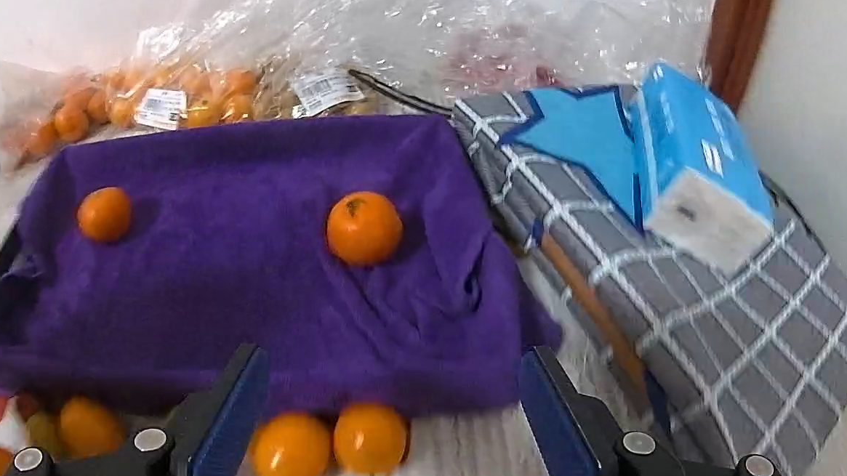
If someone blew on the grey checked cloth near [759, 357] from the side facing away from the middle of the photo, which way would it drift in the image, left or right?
left
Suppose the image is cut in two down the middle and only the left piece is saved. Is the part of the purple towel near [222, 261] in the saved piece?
yes
